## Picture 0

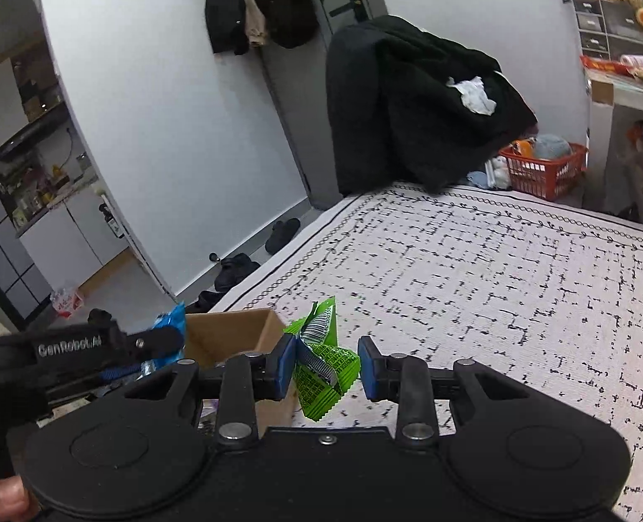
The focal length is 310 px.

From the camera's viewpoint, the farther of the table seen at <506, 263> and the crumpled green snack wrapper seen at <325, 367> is the table.
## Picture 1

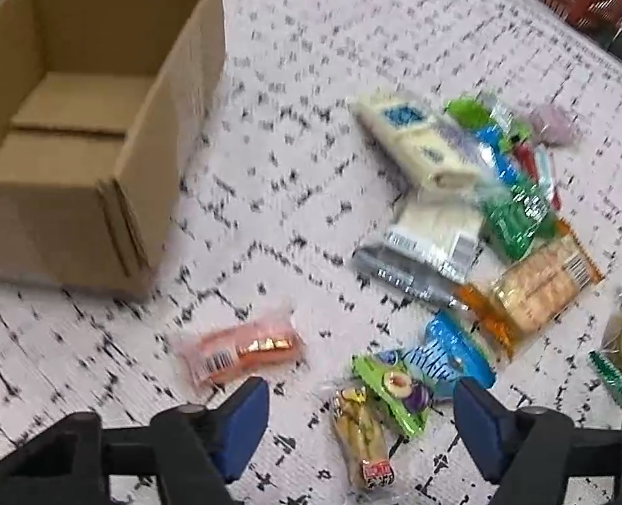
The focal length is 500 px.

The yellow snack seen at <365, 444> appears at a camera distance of 20.8cm.
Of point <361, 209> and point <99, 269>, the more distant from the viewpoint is point <361, 209>.
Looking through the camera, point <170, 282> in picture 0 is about 135.3cm away.
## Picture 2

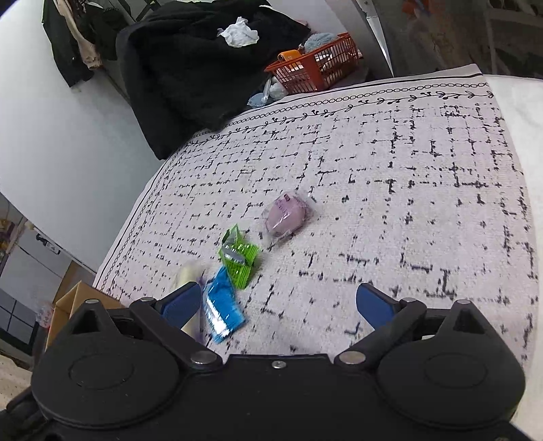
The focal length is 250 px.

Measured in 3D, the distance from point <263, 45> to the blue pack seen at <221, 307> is 57.8cm.
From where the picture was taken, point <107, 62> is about 99.8cm away.
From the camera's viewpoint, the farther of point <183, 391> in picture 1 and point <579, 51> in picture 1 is point <579, 51> in picture 1.
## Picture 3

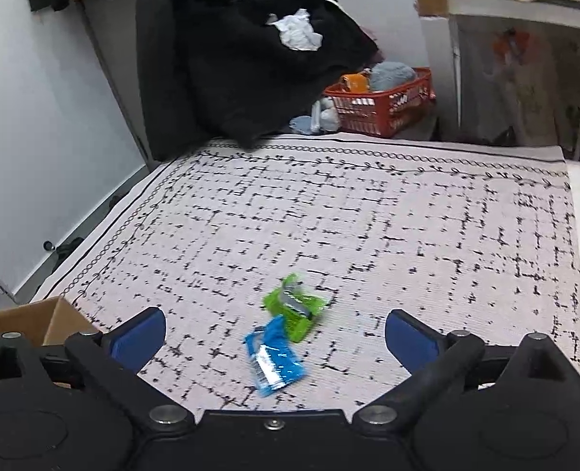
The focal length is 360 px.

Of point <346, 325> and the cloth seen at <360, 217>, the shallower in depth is point <346, 325>.
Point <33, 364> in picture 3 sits 6.4cm from the camera.
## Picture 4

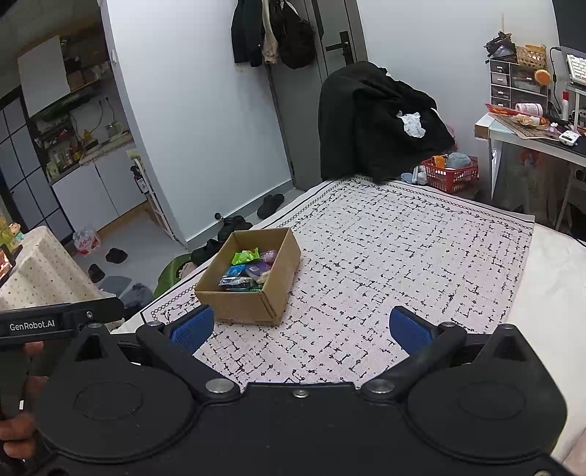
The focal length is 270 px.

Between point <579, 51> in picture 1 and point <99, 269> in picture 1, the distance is 56.4cm.
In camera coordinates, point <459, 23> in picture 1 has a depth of 47.0cm.
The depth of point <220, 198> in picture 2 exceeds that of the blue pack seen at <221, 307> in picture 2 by 13.6cm.
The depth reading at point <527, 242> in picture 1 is 28.6cm.
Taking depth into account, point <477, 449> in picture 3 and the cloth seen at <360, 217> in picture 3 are 38.2cm apart.
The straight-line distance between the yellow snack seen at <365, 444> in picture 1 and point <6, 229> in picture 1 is 18.9cm.
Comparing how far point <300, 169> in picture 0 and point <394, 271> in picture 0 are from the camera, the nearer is point <394, 271> in picture 0.
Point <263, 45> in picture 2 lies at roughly 49.9cm from the camera.
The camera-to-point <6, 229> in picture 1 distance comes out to 19.3cm.
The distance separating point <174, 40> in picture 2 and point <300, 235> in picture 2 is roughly 53.0cm.
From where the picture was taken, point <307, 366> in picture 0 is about 13.7cm away.
